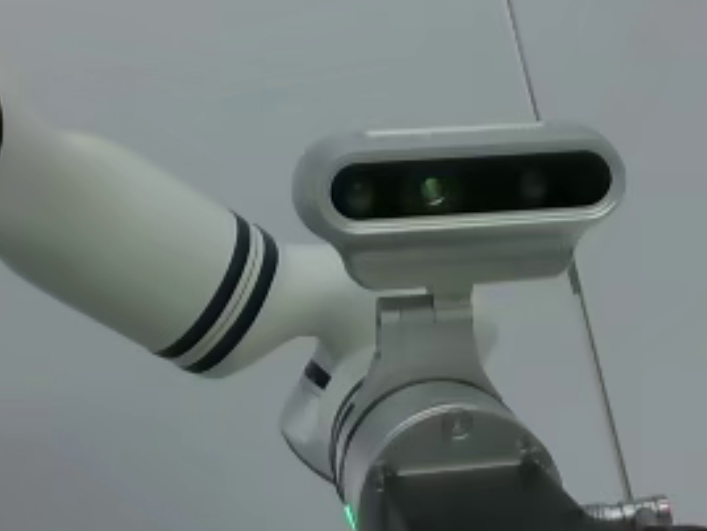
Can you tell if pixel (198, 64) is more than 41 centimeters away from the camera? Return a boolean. True
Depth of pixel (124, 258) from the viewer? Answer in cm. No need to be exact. 55 centimeters
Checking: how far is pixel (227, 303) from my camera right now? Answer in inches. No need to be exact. 23 inches
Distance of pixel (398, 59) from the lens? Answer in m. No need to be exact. 0.84 meters
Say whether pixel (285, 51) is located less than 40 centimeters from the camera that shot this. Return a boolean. False
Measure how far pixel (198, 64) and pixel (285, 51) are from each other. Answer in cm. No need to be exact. 5 centimeters
